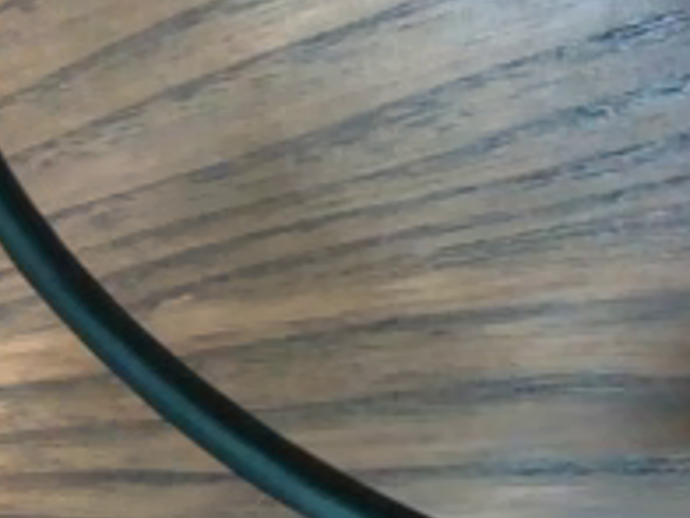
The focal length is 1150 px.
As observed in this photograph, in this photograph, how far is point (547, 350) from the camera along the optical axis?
5.12 inches

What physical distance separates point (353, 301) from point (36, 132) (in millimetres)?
46

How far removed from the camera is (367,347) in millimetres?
136

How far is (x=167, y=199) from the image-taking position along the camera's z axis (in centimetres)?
14.0

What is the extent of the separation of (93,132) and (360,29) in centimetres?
3.6

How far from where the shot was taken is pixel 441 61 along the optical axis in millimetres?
126

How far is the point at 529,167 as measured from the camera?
0.413 ft

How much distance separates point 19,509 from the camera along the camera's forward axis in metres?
0.160

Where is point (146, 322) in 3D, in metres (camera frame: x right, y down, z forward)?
(-0.025, 0.008, 0.145)

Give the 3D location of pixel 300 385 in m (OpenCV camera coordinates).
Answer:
(-0.006, 0.015, 0.140)

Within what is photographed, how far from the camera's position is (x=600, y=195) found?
0.124 m

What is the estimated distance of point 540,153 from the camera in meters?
0.125

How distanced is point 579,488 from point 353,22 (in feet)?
0.183

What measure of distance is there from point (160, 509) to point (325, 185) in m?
0.050

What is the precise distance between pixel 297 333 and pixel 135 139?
31 mm

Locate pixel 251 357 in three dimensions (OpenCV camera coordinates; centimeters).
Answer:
(-1.2, 1.2, 14.1)

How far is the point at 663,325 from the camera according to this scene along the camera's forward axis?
12.6 centimetres
